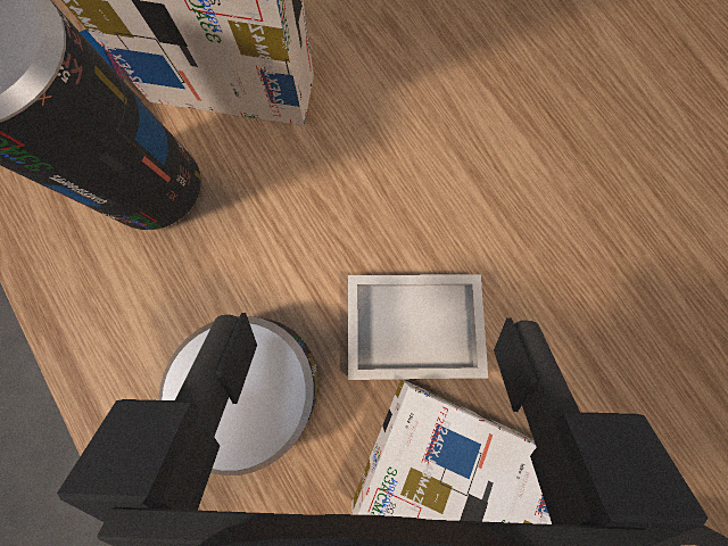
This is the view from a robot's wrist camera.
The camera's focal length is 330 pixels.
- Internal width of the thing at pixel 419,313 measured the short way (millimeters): 54 millimetres
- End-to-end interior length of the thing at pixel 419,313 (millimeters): 76 millimetres
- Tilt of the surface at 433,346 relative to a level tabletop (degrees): 0 deg
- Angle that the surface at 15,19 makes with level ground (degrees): 0 deg
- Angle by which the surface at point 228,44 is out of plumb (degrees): 0 deg
